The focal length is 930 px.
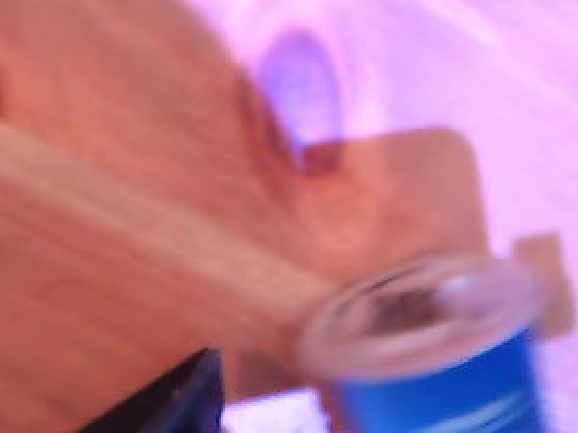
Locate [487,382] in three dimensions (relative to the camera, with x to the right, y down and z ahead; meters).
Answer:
(0.026, 0.022, 0.121)

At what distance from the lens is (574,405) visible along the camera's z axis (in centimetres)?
15.9

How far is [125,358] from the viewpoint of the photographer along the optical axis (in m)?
0.140

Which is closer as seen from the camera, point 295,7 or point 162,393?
point 162,393

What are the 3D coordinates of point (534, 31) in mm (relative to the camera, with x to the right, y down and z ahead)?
(41, -31, 151)

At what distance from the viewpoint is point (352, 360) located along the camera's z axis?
0.425ft

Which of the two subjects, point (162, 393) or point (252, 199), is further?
point (252, 199)

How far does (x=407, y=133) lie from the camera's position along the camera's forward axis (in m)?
0.147

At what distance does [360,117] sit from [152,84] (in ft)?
0.106

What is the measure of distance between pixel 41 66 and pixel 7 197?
1.9 centimetres

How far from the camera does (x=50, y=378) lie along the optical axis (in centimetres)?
13.8

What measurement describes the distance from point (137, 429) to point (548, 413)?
79mm

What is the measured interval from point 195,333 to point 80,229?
0.075ft

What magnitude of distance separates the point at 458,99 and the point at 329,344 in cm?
4.5

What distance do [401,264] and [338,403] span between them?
24mm

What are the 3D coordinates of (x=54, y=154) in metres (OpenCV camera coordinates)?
(-0.033, -0.009, 0.135)

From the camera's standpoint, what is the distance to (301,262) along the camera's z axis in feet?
0.476

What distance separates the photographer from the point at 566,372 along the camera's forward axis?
15.8 centimetres

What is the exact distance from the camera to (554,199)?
15.5 cm

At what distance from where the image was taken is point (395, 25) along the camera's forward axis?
145 mm
